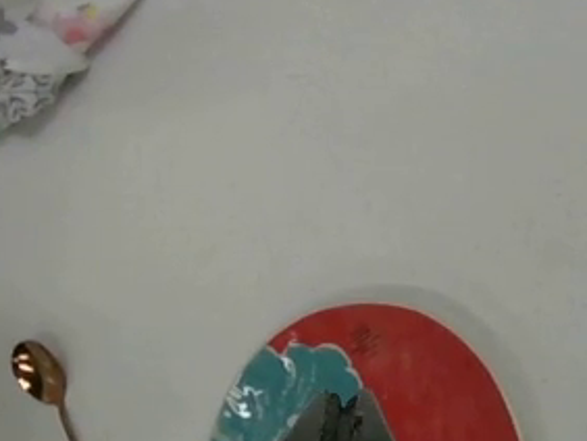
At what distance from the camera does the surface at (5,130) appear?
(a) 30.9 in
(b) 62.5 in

a

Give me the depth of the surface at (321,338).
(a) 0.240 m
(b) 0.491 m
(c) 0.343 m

b

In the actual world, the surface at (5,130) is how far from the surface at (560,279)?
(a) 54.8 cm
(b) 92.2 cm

a

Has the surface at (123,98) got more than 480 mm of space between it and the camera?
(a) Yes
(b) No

a

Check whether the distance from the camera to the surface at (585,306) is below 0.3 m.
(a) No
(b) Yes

a

